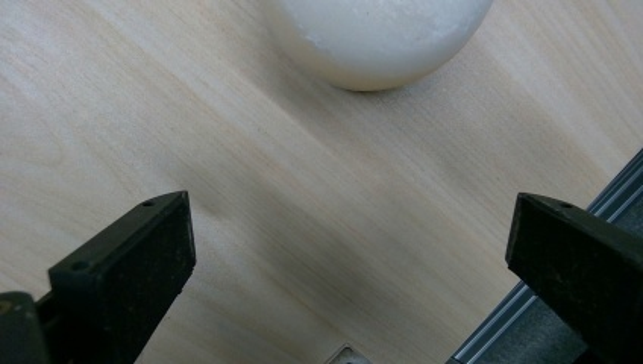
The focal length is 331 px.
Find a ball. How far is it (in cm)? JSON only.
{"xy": [377, 39], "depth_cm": 8.1}
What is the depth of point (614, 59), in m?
0.128
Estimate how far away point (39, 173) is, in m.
0.115
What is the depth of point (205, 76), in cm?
11.4
